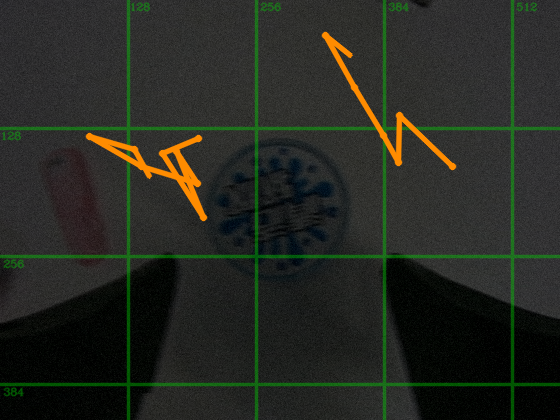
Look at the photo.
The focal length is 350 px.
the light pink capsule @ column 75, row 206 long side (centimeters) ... 8.4
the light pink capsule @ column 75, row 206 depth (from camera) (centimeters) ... 22.9
